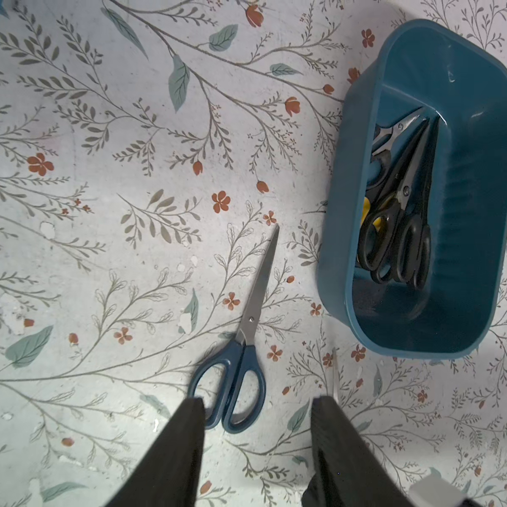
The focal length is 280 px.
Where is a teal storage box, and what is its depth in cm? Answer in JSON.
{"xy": [471, 197], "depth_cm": 28.3}
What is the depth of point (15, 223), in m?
0.18
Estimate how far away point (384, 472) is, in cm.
6.0
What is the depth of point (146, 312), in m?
0.21
